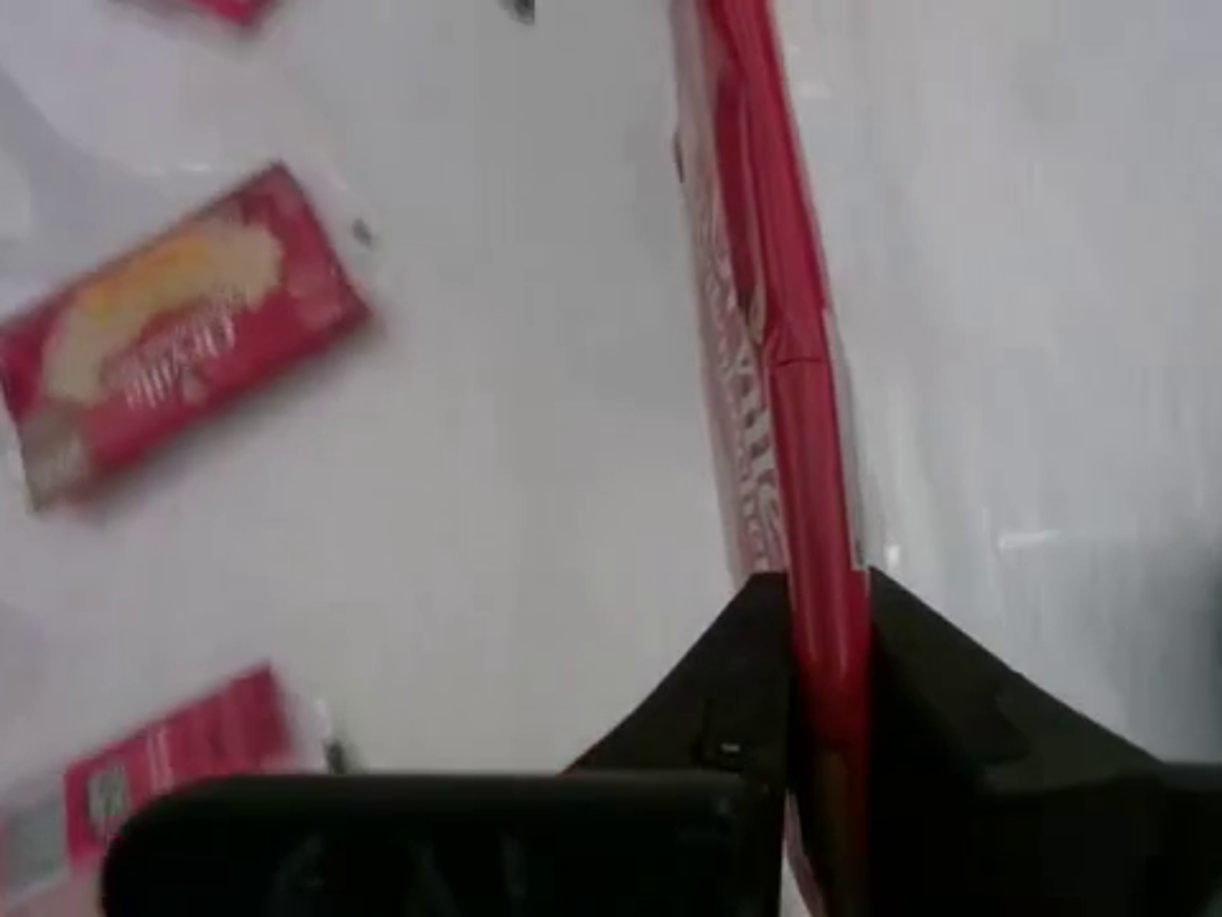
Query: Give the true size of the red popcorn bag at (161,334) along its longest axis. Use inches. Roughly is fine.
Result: around 6 inches
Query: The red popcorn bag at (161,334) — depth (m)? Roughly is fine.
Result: around 0.36 meters
